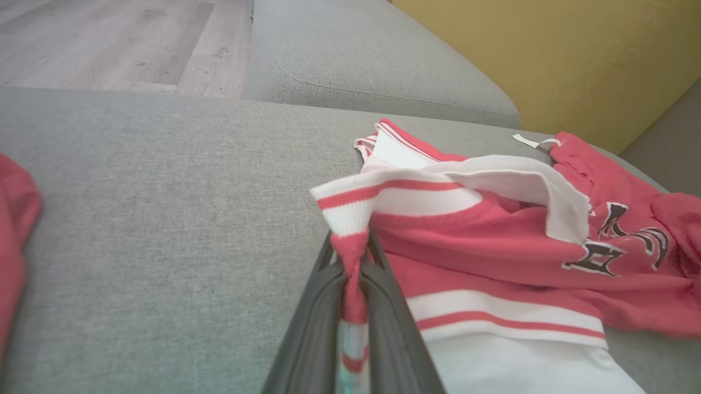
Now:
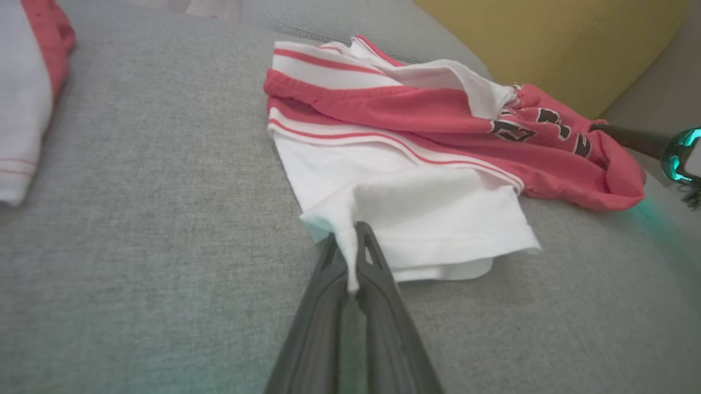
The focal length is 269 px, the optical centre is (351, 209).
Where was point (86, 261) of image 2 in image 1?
out of view
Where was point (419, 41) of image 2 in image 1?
[437, 79]
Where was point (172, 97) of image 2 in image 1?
[157, 286]
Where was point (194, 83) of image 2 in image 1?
[185, 249]
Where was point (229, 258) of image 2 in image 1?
out of view
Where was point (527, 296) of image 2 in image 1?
out of view
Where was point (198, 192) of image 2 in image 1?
out of view
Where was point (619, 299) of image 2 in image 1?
out of view
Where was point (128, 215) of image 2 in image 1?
out of view
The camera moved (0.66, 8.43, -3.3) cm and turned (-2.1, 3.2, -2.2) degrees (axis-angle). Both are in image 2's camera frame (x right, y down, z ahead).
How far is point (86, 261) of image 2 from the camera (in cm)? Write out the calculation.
In image 1: out of view, so can't triangulate
Estimated depth ≈ 8.1 cm
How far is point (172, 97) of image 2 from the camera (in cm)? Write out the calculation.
In image 1: (157, 286)
Lens distortion: small
Without the rotation = (157, 286) rotated by (2.1, -3.2, 2.2) degrees = (132, 271)
Shift in y = 271 - 97 = 174 px
Pixels from centre = 271 - 209 = 62 px
Depth = (focal length · move down - pixels from centre · move ahead) / shift = (269 · 8.43 - 62 · (-3.3)) / 174 = (2267.67 - (-204.6)) / 174 = 2472.27 / 174 = 14.2 cm
